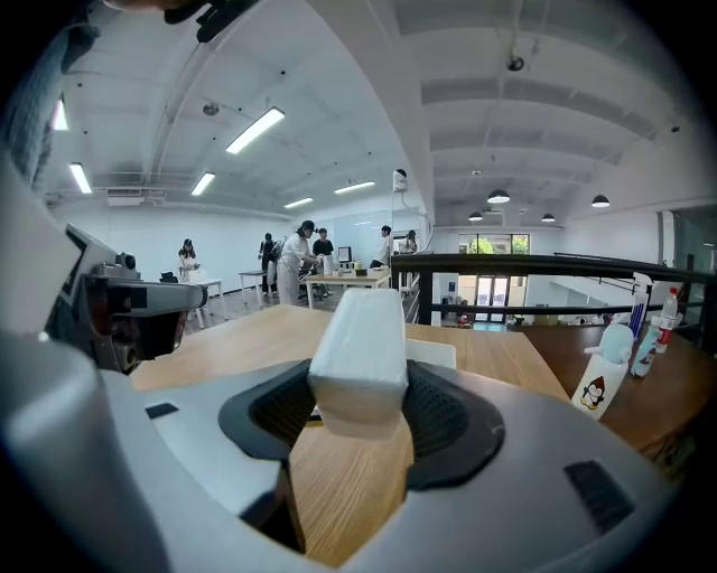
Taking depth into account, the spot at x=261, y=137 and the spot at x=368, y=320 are 14.5 feet apart.
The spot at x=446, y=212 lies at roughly 18.8 feet from the camera.
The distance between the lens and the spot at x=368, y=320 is 0.3 feet.
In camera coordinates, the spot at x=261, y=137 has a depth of 8.5 feet.
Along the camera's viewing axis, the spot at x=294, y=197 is 18.6 feet out.
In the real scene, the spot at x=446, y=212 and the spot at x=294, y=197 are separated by 18.7 feet, point to point.
